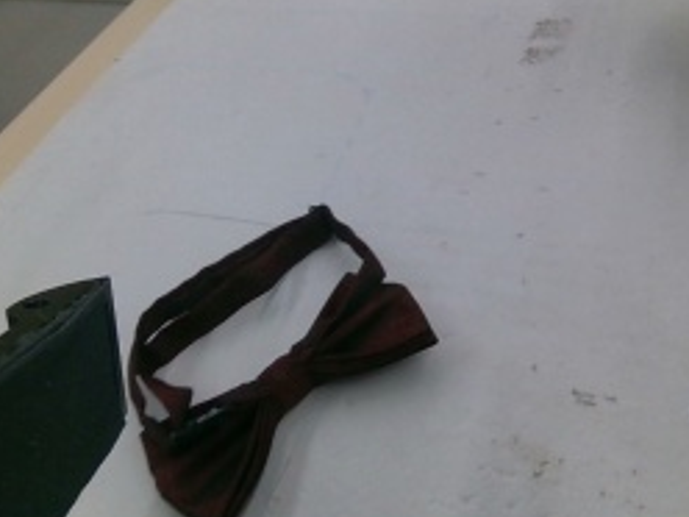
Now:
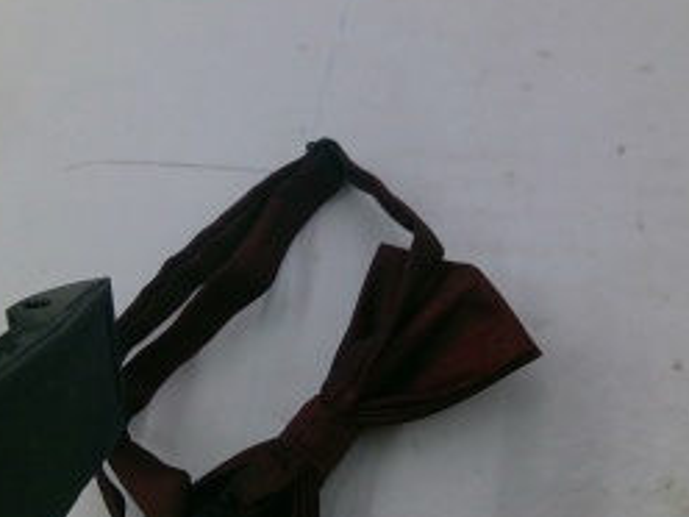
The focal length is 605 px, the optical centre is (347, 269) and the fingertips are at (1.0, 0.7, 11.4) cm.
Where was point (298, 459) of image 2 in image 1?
[267, 387]
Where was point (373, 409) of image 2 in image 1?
[322, 362]
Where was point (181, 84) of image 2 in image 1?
[234, 169]
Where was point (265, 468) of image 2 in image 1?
[243, 391]
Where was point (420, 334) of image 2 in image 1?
[360, 320]
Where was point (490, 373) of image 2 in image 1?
[402, 345]
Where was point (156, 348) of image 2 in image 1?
[186, 321]
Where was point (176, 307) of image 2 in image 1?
[203, 296]
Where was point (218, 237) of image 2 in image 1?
[240, 258]
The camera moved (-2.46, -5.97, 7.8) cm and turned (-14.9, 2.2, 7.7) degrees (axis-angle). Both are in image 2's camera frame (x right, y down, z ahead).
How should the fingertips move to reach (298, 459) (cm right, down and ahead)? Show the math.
Same point in image 1: (267, 387)
Lens distortion: small
Corrected for the turn = (267, 387) rotated by (14.9, -2.2, -7.7) degrees = (251, 240)
Parallax in y = 240 - 459 = -219 px
Pixels from centre = 240 - 269 = -29 px
Depth = (focal length * move down - pixels from centre * move ahead) / parallax = (605 * (-5.97) - (-29) * 7.8) / (-219) = (-3611.85 - (-226.2)) / (-219) = -3385.65 / (-219) = 15.5 cm
Right of the camera = (x - centre x) * depth / focal length = (298 - 347) * 15.5 / 605 = -1.3 cm
Down from the camera = (y - centre y) * depth / focal length = (459 - 269) * 15.5 / 605 = 4.9 cm
From the fingertips = (right, down, depth) - fingertips = (-1.3, 4.9, 15.5) - (1.0, 0.7, 11.4) = (-2.3, 4.2, 4.1) cm
Between the fingers? no
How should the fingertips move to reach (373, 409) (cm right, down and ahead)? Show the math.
Same point in image 1: (322, 362)
Lens distortion: small
Corrected for the turn = (322, 362) rotated by (14.9, -2.2, -7.7) degrees = (301, 208)
Parallax in y = 208 - 409 = -201 px
Pixels from centre = 208 - 269 = -61 px
Depth = (focal length * move down - pixels from centre * move ahead) / parallax = (605 * (-5.97) - (-61) * 7.8) / (-201) = (-3611.85 - (-475.8)) / (-201) = -3136.05 / (-201) = 15.6 cm
Right of the camera = (x - centre x) * depth / focal length = (373 - 347) * 15.6 / 605 = 0.7 cm
Down from the camera = (y - centre y) * depth / focal length = (409 - 269) * 15.6 / 605 = 3.6 cm
From the fingertips = (right, down, depth) - fingertips = (0.7, 3.6, 15.6) - (1.0, 0.7, 11.4) = (-0.3, 2.9, 4.2) cm
Between the fingers? no
